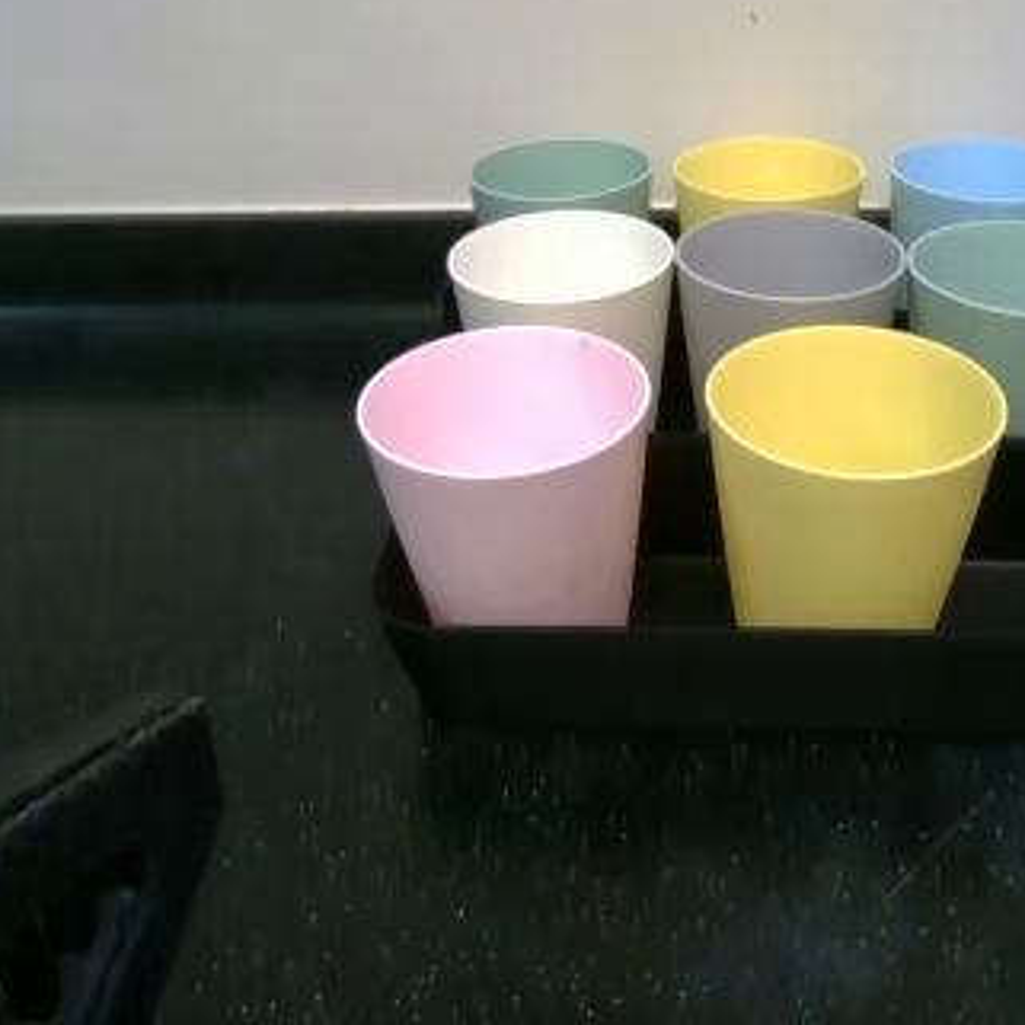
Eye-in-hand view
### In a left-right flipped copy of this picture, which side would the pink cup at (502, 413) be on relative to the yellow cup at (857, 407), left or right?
right

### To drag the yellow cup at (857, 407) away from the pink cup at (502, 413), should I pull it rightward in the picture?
yes

